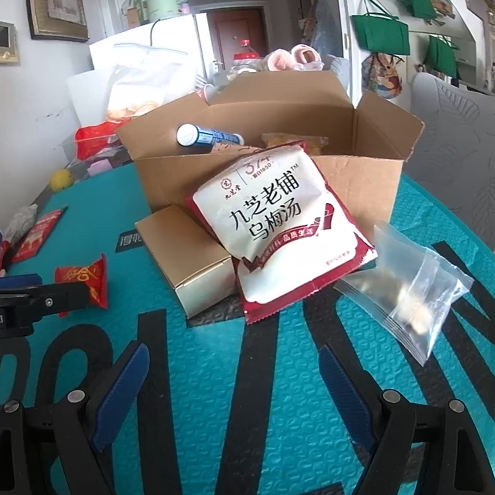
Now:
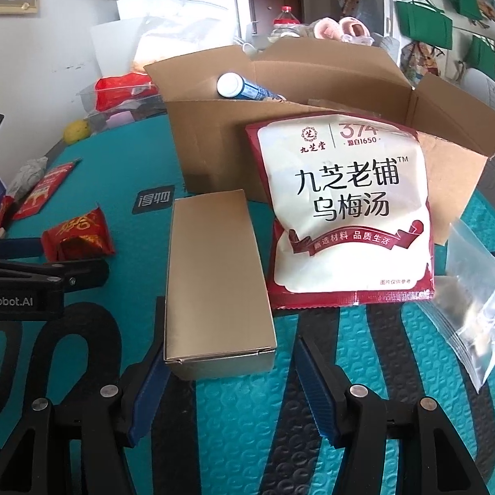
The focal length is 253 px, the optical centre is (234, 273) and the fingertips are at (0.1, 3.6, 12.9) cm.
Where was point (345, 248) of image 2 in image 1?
[283, 251]
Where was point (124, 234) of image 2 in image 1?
[110, 271]
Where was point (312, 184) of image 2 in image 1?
[243, 217]
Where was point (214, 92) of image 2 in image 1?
[174, 142]
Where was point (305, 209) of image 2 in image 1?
[246, 238]
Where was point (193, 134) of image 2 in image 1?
[157, 185]
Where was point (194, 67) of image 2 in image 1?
[156, 123]
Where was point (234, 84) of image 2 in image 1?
[190, 134]
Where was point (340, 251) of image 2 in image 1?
[281, 256]
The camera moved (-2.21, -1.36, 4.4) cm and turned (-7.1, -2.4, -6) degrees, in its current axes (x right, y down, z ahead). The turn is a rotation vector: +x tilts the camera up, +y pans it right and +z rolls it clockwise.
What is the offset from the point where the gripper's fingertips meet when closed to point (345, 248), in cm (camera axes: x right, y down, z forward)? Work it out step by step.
Same point in image 1: (283, 251)
Lens distortion: too large to triangulate
Estimated depth ≈ 11.6 cm
Right of the camera ≈ 5.5 cm
Down from the camera ≈ -1.3 cm
From the fingertips = (right, down, depth) - fingertips = (5.5, -1.3, 11.6) - (0.1, 3.6, 12.9) = (5.4, -4.9, -1.3) cm
Is that point where the fingertips would close? no
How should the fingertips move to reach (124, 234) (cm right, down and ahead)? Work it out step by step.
Same point in image 1: (110, 271)
Lens distortion: too large to triangulate
Estimated depth ≈ 19.4 cm
Right of the camera ≈ -9.1 cm
Down from the camera ≈ -3.2 cm
From the fingertips = (right, down, depth) - fingertips = (-9.1, -3.2, 19.4) - (0.1, 3.6, 12.9) = (-9.2, -6.8, 6.5) cm
Is that point where the fingertips would close? no
